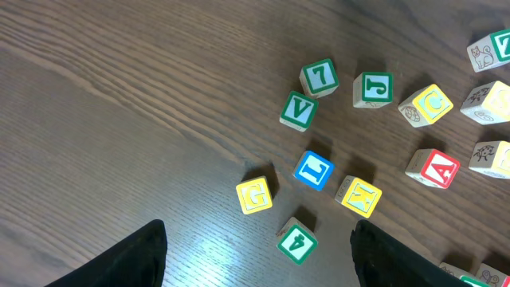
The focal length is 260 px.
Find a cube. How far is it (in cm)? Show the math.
Position in the image: (427, 104)
Opposite edges: (414, 92), (436, 120)
Size in the image = sqrt((436 - 414)^2 + (120 - 92)^2) = 36 px
Actual size ≈ 3.4 cm
Distance from the camera = focal length * actual size / size in the image = 260 * 3.4 / 36 = 24.6 cm
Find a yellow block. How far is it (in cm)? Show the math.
Position in the image: (253, 194)
Opposite edges: (239, 200), (269, 191)
Size in the image = sqrt((269 - 239)^2 + (200 - 191)^2) = 31 px
Actual size ≈ 3.1 cm
Distance from the camera = focal length * actual size / size in the image = 260 * 3.1 / 31 = 26.0 cm
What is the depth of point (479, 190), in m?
0.271
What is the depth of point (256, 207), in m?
0.254
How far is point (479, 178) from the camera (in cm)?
27.2
